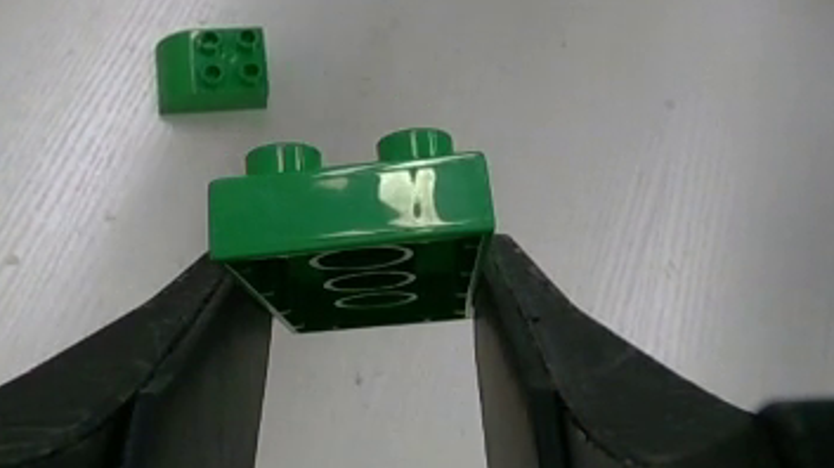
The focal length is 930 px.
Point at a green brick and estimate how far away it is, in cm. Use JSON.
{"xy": [353, 244], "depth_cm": 10.2}
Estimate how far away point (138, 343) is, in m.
0.097
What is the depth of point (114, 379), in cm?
8.7
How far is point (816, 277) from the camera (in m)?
0.441
